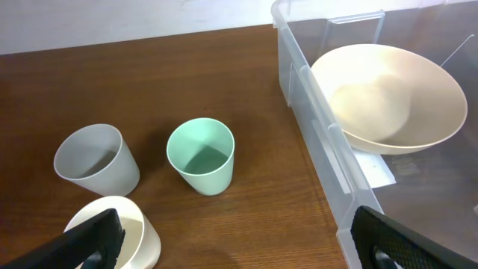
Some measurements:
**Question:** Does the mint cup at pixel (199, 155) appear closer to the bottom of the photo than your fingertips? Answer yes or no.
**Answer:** no

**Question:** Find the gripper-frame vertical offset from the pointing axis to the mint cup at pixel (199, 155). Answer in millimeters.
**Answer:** down by 103

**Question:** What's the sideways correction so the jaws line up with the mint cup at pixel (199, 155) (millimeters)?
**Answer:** left by 55

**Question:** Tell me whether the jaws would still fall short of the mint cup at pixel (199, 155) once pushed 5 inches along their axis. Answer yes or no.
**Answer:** yes

